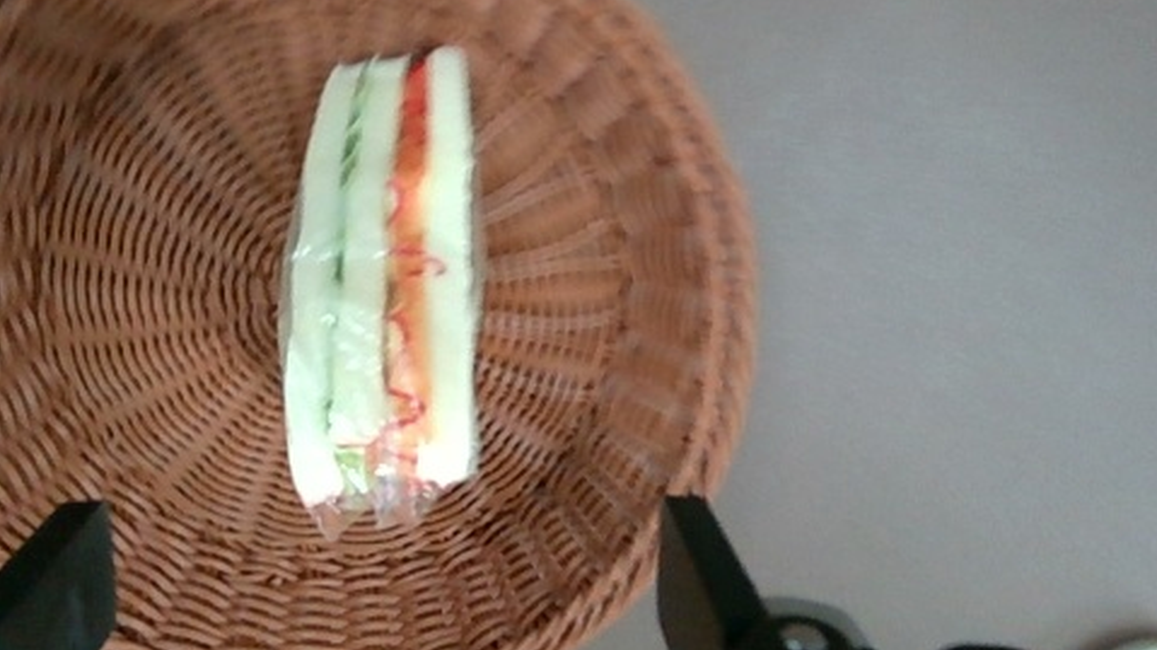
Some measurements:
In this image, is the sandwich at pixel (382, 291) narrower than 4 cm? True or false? False.
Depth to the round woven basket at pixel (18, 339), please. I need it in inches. ~13.5 in.
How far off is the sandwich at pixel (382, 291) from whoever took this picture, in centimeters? ~26.5 cm.
